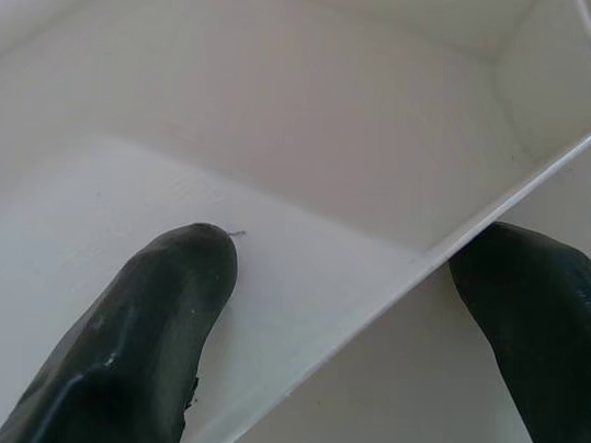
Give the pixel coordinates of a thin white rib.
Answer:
[434, 261]

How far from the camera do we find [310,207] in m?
0.115

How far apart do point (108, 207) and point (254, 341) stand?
0.059 m

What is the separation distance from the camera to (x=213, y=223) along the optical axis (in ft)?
0.383

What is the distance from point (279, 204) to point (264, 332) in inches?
1.35

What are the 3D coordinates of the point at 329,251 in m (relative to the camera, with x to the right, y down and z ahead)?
(0.008, 0.007, 0.108)

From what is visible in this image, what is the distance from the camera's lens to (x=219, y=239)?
94 millimetres

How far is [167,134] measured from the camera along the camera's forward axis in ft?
0.441

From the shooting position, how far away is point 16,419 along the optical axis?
6.3cm

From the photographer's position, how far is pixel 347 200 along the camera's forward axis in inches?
4.50

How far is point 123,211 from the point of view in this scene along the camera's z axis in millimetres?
123

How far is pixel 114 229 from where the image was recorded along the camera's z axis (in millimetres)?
121

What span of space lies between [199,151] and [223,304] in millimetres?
55

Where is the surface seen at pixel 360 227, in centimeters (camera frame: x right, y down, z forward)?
(1.6, 0.2, 11.0)

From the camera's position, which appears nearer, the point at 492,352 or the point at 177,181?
the point at 492,352

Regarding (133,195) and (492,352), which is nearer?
(492,352)
